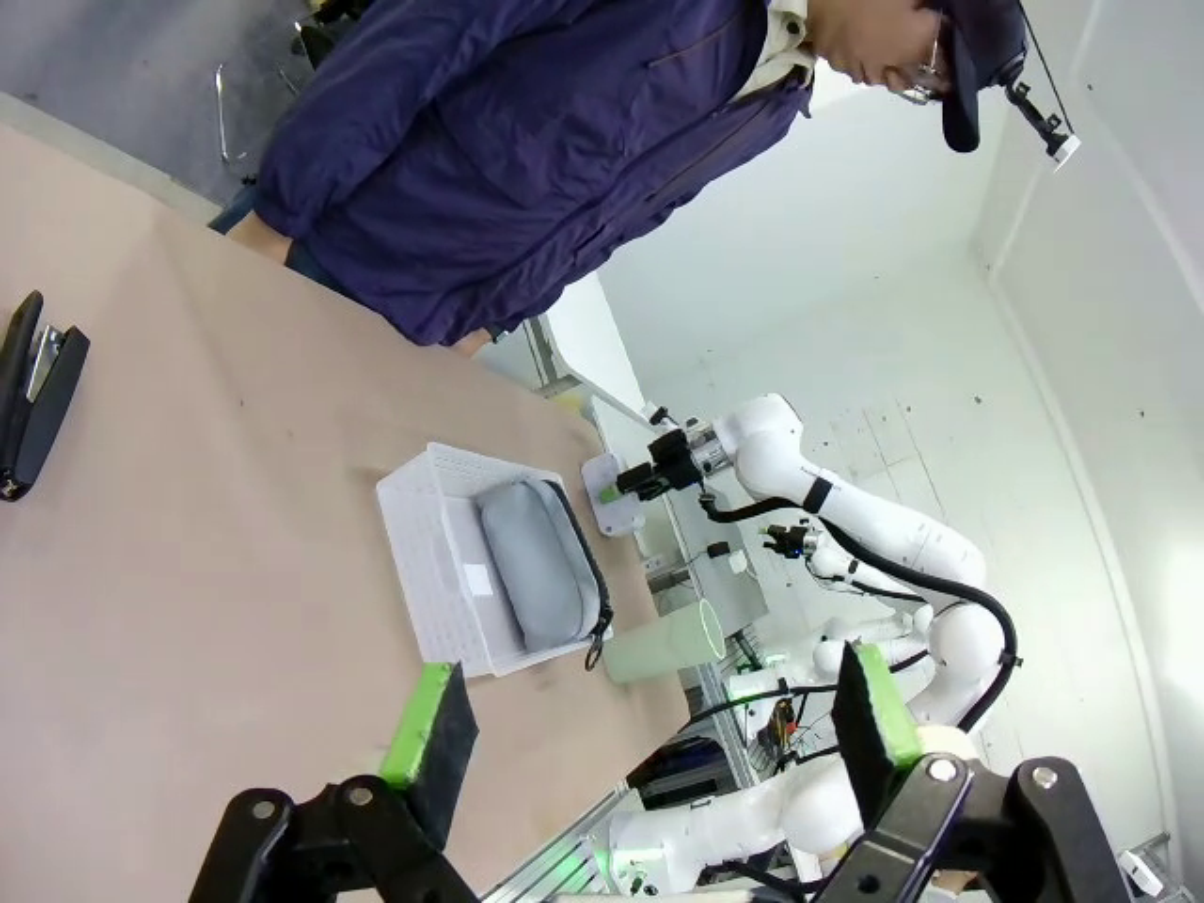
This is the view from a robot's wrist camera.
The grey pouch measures 10.5 cm across.
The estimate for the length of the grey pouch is 18.0 cm.
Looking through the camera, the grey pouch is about 69.7 cm away.
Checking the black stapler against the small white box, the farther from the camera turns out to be the small white box.
